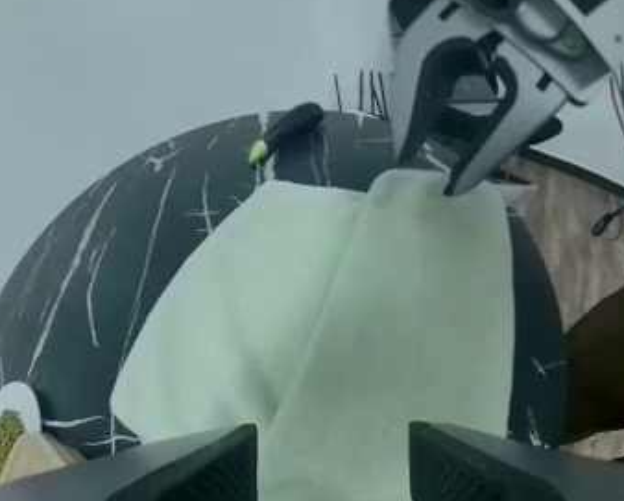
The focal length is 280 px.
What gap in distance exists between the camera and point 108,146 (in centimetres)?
57.5

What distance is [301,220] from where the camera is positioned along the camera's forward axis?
30.0 centimetres

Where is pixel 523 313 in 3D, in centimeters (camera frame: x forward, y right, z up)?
(19.1, 17.5, -4.7)

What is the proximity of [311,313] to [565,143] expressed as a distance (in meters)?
1.92

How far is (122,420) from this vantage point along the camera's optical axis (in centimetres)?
18.1

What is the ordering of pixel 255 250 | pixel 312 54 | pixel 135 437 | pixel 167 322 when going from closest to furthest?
pixel 135 437 → pixel 167 322 → pixel 255 250 → pixel 312 54

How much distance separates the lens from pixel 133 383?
7.93 inches

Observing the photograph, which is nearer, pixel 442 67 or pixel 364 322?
pixel 442 67

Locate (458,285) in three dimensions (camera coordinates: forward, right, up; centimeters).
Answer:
(21.5, 12.4, -2.7)

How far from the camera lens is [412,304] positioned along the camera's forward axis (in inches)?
8.32

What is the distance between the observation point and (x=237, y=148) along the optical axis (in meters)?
0.46

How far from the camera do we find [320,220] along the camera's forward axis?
29.5 cm

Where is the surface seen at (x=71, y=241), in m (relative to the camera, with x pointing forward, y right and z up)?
(0.384, -0.394, 0.028)

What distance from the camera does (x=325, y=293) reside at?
0.762 ft

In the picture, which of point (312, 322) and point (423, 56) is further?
point (312, 322)

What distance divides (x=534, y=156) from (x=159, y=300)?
2.00m

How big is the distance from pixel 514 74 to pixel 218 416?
29.1cm

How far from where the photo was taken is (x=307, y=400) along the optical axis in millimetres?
174

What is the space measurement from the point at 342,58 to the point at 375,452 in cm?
136.4

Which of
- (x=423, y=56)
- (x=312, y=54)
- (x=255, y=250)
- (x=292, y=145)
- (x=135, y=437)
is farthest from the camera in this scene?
(x=312, y=54)

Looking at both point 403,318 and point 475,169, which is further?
point 403,318

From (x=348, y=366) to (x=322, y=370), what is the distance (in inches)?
0.75

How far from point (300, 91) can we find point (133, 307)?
103.7 centimetres
